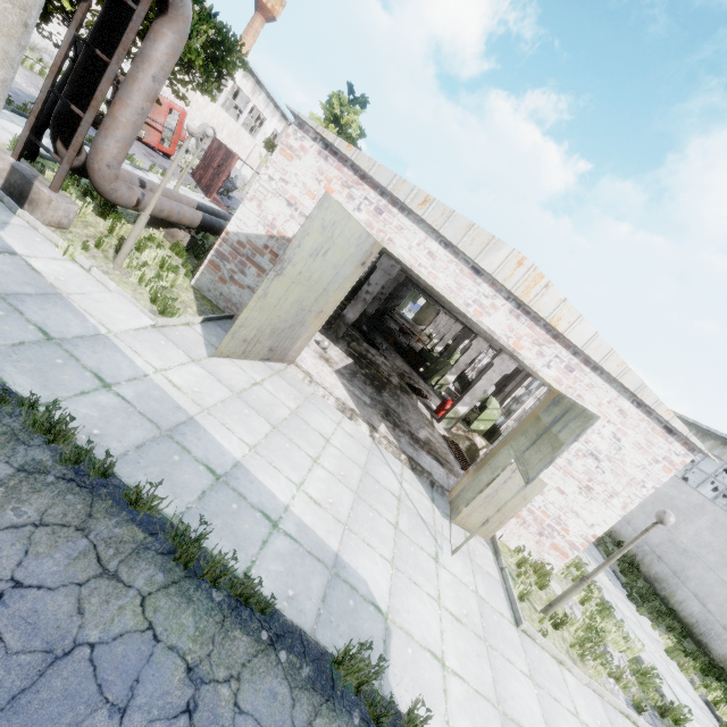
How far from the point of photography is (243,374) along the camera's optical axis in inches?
307

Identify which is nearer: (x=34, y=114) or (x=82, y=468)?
(x=82, y=468)

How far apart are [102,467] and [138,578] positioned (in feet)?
4.01

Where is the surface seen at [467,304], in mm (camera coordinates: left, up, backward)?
(-2549, 1435, -8914)

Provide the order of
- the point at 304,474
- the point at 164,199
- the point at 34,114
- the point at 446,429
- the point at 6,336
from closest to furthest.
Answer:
the point at 6,336
the point at 304,474
the point at 34,114
the point at 164,199
the point at 446,429

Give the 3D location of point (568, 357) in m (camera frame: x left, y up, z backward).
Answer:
(-4.96, 0.15, -8.79)

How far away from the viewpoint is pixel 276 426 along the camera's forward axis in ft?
23.0

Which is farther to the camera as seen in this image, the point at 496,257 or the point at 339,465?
the point at 496,257

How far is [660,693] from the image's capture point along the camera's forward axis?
7.94m

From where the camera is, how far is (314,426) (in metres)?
8.02

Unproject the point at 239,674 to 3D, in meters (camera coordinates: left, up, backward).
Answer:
(1.13, -2.82, -3.30)

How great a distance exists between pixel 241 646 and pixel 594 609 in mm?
9555

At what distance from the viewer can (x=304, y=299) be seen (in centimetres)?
815

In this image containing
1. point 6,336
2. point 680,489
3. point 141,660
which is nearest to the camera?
point 141,660

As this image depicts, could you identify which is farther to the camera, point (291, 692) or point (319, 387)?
point (319, 387)

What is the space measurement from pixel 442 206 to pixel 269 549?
302 inches

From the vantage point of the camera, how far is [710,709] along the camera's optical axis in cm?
1005

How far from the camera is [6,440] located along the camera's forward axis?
358 cm

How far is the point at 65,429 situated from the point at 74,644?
6.77 feet

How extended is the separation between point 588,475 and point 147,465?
32.0 ft

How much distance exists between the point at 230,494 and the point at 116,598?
181cm

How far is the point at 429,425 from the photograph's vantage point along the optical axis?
14.1 m

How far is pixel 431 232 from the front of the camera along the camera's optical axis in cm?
874
